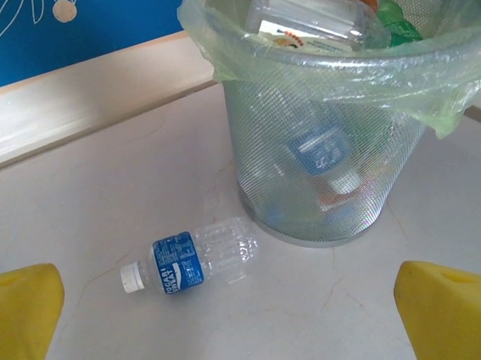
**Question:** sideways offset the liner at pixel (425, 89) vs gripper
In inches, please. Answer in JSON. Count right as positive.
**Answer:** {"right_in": 5.8}

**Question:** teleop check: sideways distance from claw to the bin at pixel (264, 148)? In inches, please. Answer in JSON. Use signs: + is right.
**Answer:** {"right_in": 1.6}

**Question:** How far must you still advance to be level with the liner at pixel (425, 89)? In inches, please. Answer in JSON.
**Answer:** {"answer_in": 6.8}

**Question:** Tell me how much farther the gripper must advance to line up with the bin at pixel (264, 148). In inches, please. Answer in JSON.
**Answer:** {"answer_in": 10.0}

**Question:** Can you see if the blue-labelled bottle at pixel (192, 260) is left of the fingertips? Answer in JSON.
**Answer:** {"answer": true}

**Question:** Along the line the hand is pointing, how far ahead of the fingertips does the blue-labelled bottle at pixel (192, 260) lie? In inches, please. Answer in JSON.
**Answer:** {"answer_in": 8.4}

